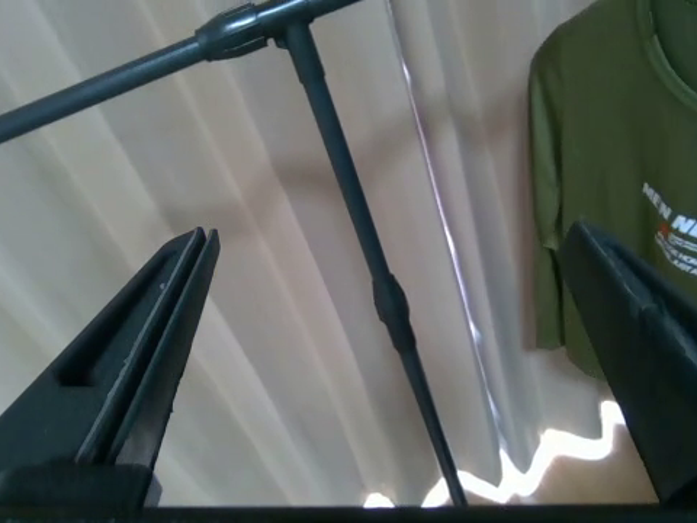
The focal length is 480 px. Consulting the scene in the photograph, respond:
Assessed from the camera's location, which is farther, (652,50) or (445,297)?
(445,297)

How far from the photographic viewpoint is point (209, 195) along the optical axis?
1.951 feet

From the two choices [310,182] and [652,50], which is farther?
[310,182]

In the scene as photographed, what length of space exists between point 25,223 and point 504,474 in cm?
96.8

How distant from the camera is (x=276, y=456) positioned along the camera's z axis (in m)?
0.86

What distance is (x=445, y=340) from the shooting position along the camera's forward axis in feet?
2.57

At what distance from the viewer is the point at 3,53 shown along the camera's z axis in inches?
19.00

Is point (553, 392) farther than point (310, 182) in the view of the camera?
Yes

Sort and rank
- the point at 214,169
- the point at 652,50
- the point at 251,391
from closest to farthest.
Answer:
the point at 652,50 → the point at 214,169 → the point at 251,391

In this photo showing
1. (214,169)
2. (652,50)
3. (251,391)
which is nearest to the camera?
(652,50)

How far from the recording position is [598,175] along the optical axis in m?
0.51

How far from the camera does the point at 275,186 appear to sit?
60.8cm

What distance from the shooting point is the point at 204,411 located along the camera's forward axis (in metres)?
0.78

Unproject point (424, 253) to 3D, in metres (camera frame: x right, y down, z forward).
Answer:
(0.112, -0.013, 0.692)

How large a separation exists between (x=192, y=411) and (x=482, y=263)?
20.66 inches

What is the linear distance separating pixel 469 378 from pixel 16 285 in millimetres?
704

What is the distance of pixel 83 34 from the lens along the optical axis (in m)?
0.49

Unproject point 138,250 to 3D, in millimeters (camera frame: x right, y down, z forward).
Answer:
(-272, -15, 615)

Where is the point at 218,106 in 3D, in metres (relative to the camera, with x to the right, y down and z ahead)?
(-0.150, -0.180, 0.548)

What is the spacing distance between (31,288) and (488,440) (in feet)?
2.71

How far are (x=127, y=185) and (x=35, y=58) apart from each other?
154mm

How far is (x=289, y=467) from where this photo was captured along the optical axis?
87.8cm

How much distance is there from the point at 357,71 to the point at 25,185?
1.349ft
